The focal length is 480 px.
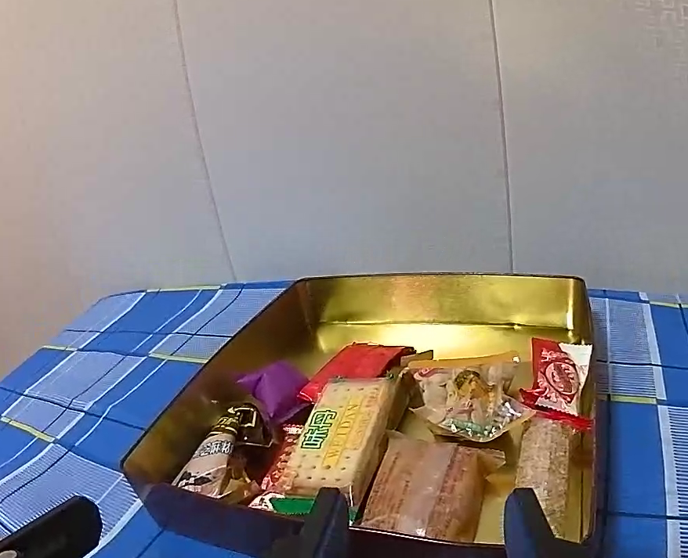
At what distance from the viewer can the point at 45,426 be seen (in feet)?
1.442

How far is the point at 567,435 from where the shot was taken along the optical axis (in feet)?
0.804

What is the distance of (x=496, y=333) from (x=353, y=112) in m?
0.300

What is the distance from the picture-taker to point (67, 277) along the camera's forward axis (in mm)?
893

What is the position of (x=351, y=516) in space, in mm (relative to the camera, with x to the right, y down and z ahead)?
(1, 126, 236)

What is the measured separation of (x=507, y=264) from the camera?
1.748 ft

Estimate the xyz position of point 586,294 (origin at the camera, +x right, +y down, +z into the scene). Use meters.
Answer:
(0.188, 0.007, 0.344)

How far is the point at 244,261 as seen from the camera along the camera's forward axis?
687 millimetres

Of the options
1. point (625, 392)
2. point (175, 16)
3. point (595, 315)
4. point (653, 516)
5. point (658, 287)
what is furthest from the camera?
point (175, 16)

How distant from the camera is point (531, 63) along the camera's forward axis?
1.422 feet

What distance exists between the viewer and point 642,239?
1.476 feet

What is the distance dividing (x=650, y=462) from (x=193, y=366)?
0.426m

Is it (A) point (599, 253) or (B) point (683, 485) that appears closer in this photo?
(B) point (683, 485)

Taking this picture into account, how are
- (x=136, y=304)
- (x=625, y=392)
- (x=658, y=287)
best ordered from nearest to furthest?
(x=625, y=392)
(x=658, y=287)
(x=136, y=304)

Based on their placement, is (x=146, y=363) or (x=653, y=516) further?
(x=146, y=363)

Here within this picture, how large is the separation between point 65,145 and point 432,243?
671 millimetres

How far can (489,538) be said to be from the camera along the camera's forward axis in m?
0.224

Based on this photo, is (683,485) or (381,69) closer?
(683,485)

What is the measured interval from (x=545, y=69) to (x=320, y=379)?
372mm

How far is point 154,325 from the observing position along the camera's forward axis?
2.015ft

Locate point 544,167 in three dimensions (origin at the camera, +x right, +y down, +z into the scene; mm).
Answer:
(205, -125, 471)

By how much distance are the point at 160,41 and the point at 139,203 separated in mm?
259

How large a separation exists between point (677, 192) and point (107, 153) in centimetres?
79.5
